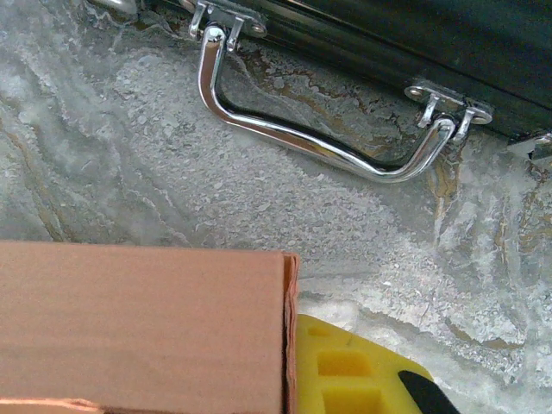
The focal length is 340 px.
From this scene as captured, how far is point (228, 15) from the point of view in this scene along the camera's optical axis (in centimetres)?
12.4

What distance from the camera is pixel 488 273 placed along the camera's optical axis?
159mm

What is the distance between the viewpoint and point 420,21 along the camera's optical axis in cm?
10.4

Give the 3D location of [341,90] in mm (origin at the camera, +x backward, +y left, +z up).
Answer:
(-159, -31, 56)

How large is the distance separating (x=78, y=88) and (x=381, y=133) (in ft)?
0.46

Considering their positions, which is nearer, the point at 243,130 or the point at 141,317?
the point at 141,317

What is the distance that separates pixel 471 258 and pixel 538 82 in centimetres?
8.2

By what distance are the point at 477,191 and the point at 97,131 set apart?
180mm

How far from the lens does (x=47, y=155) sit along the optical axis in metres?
0.15

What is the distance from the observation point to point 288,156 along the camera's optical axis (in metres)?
0.16

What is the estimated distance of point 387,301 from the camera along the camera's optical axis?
15.5 cm

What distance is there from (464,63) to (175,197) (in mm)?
123

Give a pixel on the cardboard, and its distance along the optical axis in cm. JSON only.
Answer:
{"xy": [138, 328], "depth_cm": 5.9}

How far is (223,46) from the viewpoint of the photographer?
12.8 centimetres

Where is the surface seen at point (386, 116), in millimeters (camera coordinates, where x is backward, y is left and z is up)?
(-160, -52, 43)

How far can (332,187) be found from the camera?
156 mm
